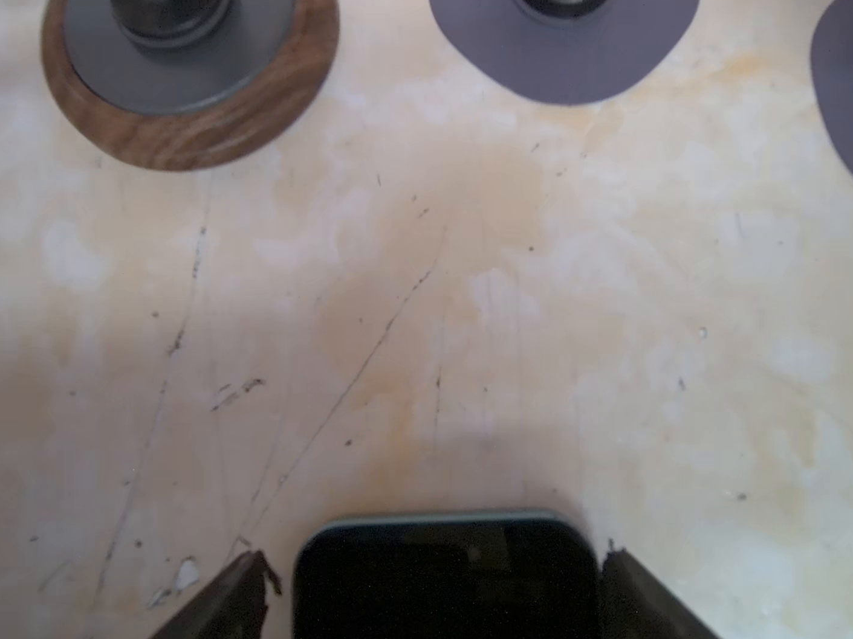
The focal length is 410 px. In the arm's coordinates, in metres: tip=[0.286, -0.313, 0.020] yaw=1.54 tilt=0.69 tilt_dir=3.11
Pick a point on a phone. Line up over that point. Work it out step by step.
Phone: pixel (447, 614)
Spot straight below the gripper: (429, 568)
Offset right in the picture ≈ 0.004 m
Offset up in the picture ≈ -0.010 m
Picture right, in the arm's axes = (cos(yaw), sin(yaw)) = (cos(1.54), sin(1.54)) = (0.031, 1.000)
Picture up, in the arm's axes = (-sin(yaw), cos(yaw)) = (-1.000, 0.031)
Move = offset right × picture right + offset up × picture up = 0.004 × (0.031, 1.000) + (-0.010) × (-1.000, 0.031) = (0.010, 0.004) m
Target = tip + move = (0.286, -0.313) + (0.010, 0.004) = (0.296, -0.309) m
Length of the move = √(0.010² + 0.004²) = 0.011 m
Lined up before moving (within 0.02 m)? 0.011 < 0.02, so yes
